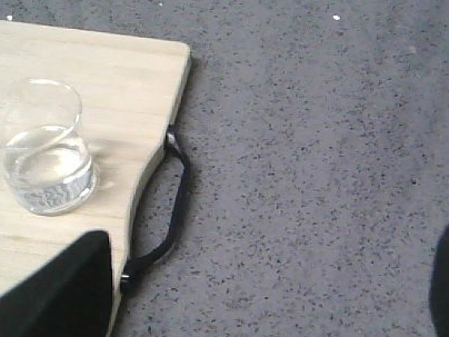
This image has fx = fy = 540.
Input: Along the gripper's pointing direction, would the black strap at (136, 268) lie beyond a 19 cm advance?
Output: nope
Input: For alignment with the black strap at (136, 268), how much vertical motion in the tool frame does the gripper need?
Output: down 10.3 cm
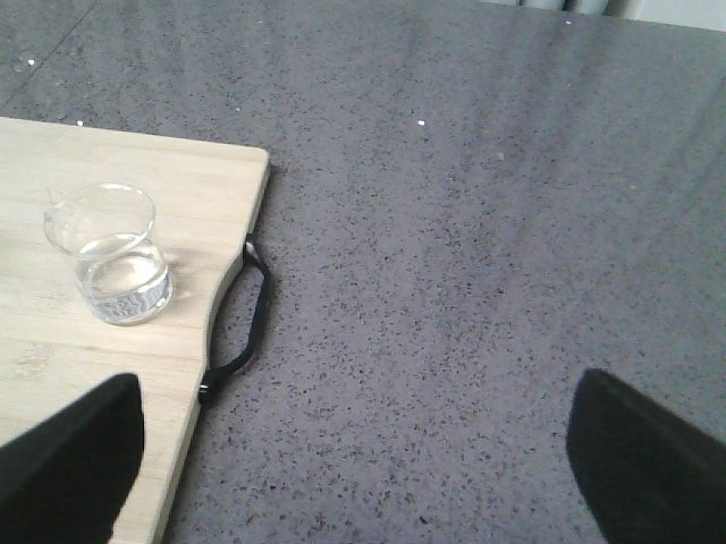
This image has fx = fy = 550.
Input: Along the gripper's pointing direction, would the black strap at (216, 376) lie beyond a 20 cm advance?
Output: nope
